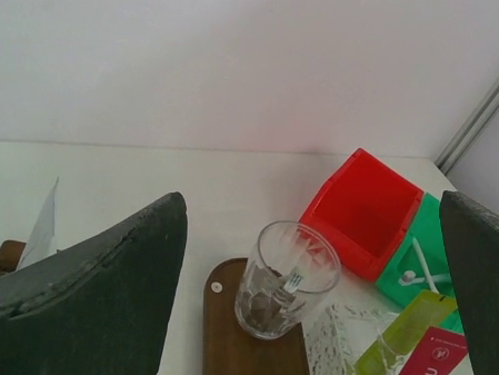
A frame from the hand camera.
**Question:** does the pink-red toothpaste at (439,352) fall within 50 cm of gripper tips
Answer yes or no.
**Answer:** yes

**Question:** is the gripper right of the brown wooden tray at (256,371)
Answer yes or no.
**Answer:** yes

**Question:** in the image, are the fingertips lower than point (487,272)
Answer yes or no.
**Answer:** No.

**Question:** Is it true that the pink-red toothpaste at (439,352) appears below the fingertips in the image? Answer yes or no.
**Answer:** Yes.

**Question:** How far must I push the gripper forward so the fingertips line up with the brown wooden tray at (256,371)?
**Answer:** Approx. 3.4 cm.

